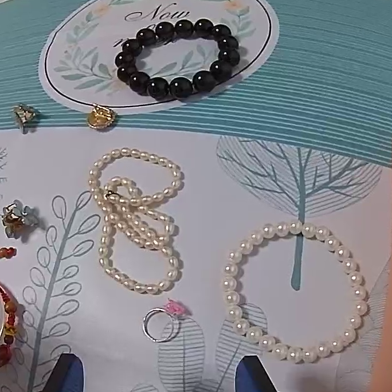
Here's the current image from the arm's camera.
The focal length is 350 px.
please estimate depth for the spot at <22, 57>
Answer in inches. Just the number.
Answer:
11.5
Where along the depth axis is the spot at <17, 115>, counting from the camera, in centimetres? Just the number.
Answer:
23.5
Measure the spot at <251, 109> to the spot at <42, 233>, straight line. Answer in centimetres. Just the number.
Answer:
15.1
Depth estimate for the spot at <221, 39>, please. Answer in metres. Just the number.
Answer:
0.241
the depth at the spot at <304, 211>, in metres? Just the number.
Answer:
0.185
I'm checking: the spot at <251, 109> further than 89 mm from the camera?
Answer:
yep
